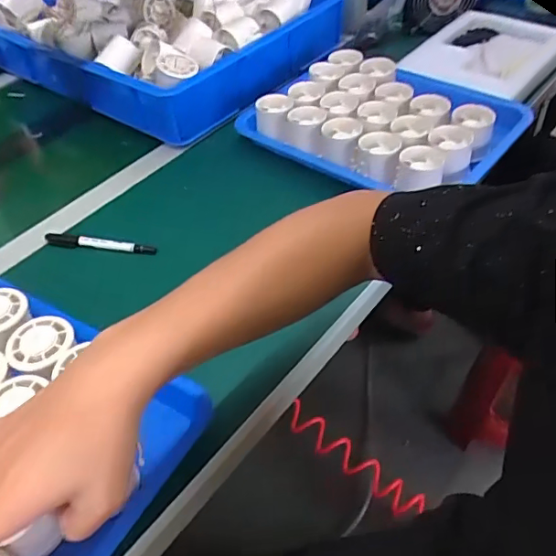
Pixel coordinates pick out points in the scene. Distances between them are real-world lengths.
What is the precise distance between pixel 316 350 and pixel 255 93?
1.486 ft

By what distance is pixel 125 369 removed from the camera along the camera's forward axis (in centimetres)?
32.0

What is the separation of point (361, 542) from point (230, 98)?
589 millimetres

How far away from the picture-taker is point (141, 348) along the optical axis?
1.067 feet

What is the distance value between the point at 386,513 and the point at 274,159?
0.748 metres

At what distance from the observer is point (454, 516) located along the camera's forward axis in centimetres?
53.8

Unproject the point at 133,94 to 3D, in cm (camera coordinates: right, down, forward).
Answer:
(-20.0, -25.3, 73.5)

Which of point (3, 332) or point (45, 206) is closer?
point (3, 332)

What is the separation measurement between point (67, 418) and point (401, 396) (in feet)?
3.218

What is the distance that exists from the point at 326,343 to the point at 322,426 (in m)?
0.634

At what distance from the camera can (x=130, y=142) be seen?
80.9 centimetres

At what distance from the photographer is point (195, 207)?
710 millimetres

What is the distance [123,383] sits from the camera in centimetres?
32.0

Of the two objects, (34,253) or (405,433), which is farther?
(405,433)

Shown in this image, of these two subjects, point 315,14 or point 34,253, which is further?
point 315,14

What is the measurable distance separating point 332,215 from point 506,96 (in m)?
0.475

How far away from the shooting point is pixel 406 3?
34.24 inches

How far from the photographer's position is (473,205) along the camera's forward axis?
1.162 ft

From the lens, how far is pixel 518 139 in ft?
2.131

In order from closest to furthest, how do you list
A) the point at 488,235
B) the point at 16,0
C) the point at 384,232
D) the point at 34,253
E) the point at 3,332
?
the point at 488,235
the point at 384,232
the point at 3,332
the point at 34,253
the point at 16,0

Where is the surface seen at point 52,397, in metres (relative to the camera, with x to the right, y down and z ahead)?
(-0.132, 0.070, 0.311)

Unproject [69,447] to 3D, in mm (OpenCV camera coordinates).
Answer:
(-120, 97, 306)

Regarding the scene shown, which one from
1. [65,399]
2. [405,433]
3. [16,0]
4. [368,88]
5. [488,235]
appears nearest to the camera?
[65,399]
